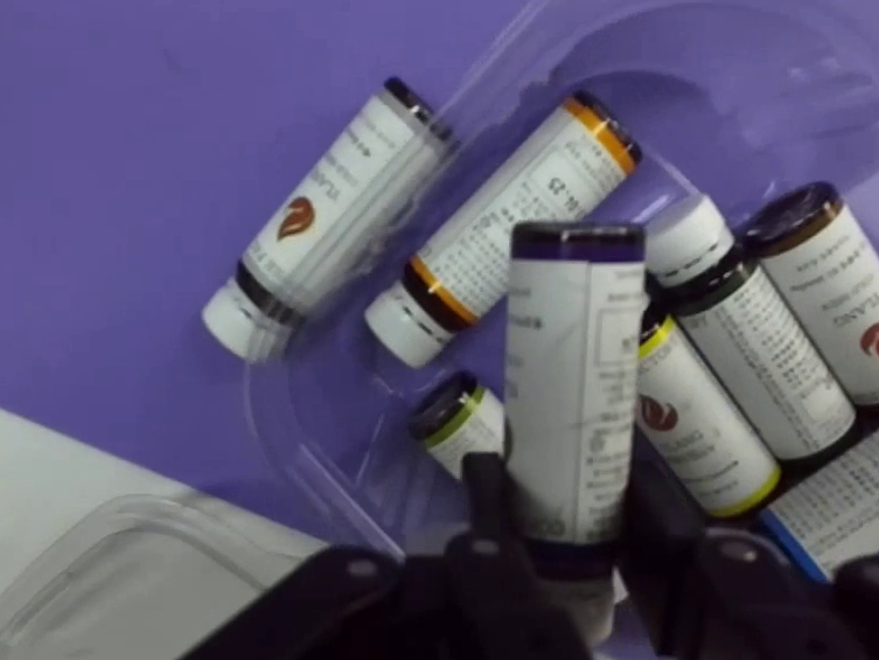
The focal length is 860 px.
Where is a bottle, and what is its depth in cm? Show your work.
Location: (574, 160)
Endpoints: (386, 348), (613, 120)
Size in pixels = sqrt((613 - 386)**2 + (348 - 120)**2) = 322 px
Physical size ~ 7.6 cm
Distance = focal length * physical size / size in pixels = 860 * 7.6 / 322 = 20.3 cm
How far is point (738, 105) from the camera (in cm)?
21.9
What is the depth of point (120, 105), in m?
0.22
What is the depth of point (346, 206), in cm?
20.7
